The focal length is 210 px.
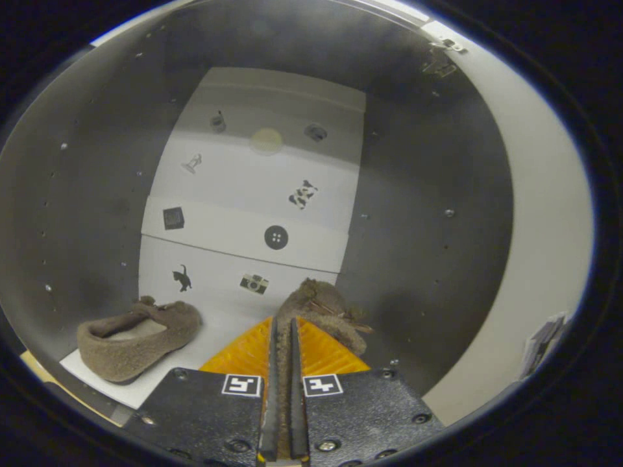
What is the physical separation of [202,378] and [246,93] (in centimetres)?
43.9

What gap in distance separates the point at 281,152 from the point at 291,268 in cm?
20.6

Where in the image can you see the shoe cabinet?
[74, 194]

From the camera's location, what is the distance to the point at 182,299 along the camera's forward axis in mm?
268

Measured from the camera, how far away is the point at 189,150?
0.875ft

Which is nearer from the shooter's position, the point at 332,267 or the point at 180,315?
the point at 180,315

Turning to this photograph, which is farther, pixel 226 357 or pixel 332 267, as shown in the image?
pixel 332 267

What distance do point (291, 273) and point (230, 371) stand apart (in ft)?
0.772

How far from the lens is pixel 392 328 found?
17.0 cm

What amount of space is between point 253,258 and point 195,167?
0.186 m

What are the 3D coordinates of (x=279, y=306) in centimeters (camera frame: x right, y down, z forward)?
(-4.7, 13.0, 30.2)

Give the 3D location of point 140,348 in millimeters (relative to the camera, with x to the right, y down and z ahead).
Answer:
(-155, 128, 114)

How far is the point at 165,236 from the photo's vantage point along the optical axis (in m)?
0.261

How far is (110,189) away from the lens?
15.9 cm

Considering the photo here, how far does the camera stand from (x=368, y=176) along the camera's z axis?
294 millimetres

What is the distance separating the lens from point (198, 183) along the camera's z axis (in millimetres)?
273

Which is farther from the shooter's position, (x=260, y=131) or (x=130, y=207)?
(x=260, y=131)

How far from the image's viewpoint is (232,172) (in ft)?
0.933
